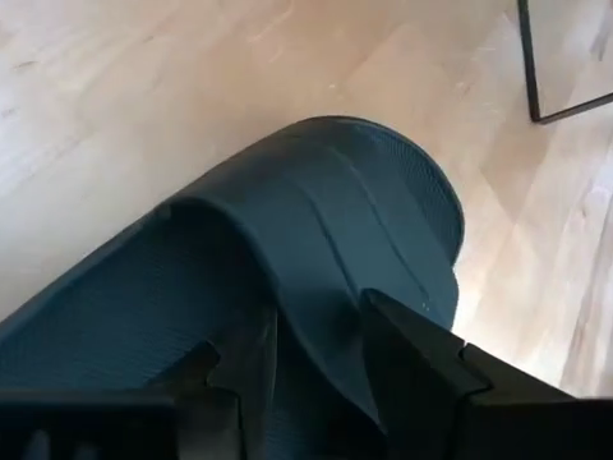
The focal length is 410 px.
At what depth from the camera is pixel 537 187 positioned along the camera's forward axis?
0.995 ft

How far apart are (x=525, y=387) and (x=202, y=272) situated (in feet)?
0.335

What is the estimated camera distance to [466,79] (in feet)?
0.879

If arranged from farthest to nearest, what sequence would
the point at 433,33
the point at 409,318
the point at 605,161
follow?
the point at 605,161, the point at 433,33, the point at 409,318

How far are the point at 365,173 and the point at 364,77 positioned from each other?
0.297 ft

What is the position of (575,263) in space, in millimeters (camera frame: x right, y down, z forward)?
(199, 25, 324)

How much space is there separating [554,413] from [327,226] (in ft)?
0.287

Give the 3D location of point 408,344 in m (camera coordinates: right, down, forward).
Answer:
(0.017, 0.020, 0.073)

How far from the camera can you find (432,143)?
0.236 meters

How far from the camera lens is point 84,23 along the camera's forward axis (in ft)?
0.423

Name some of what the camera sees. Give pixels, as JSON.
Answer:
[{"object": "black slide", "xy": [279, 256]}]

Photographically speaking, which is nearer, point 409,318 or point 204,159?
point 409,318

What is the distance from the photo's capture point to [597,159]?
0.382 m

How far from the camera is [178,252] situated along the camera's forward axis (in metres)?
0.135

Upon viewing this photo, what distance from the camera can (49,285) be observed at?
11.2 cm

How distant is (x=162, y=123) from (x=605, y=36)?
0.485 metres

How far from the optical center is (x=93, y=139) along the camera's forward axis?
0.411 ft

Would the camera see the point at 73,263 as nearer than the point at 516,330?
Yes
